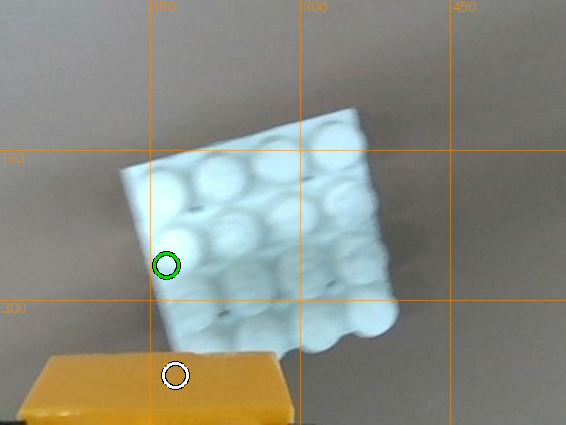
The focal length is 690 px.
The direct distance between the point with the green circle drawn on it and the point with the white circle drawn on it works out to 20 cm.
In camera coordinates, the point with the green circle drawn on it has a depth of 36 cm.
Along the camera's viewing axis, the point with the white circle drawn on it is 16 cm out.
